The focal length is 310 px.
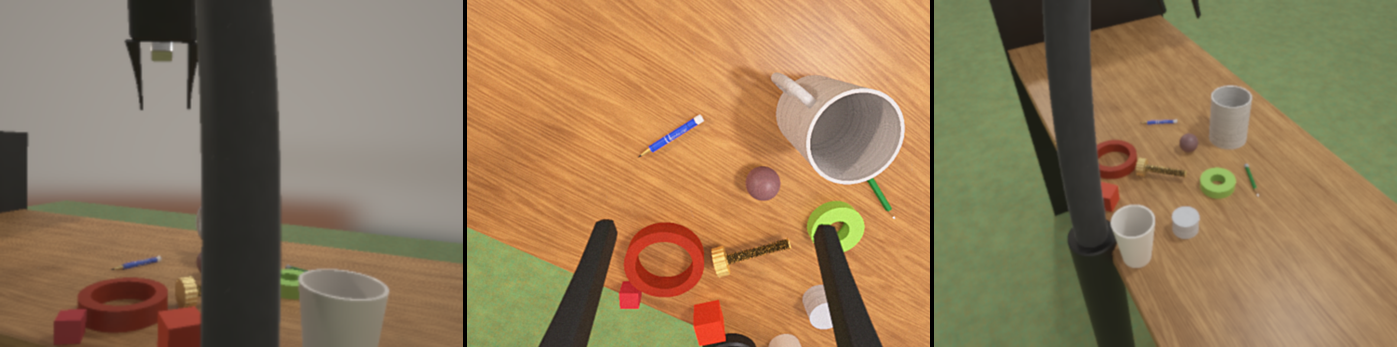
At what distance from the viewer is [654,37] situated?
13.18 inches

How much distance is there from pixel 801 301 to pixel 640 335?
133.4 centimetres

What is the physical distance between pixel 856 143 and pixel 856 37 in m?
0.121

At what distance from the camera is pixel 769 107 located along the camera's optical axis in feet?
1.194

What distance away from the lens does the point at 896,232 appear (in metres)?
0.434

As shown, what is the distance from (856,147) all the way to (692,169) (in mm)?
193

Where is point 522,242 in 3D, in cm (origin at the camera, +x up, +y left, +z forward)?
(-9.0, 23.1, 43.9)

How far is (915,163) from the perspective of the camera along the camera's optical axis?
15.41 inches

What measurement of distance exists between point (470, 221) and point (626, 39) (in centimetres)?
30.9

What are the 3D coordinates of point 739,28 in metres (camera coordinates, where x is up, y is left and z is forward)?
(0.159, -0.046, 0.330)

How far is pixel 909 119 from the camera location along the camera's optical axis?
1.208ft

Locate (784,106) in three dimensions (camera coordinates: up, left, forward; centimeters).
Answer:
(7.5, -9.6, 33.6)

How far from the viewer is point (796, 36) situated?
13.08 inches

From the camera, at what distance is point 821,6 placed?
320 millimetres

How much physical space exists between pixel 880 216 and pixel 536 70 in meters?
0.470

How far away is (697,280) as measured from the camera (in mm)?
435

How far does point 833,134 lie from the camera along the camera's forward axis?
1.222ft
